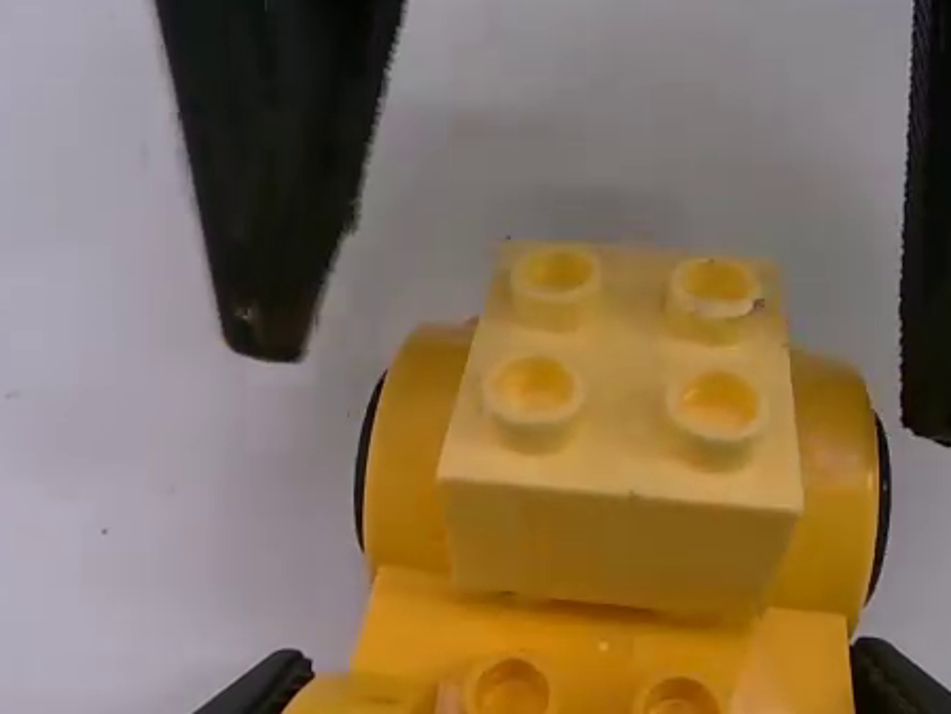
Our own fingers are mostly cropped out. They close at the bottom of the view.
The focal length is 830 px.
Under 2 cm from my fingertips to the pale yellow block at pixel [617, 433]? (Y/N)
N
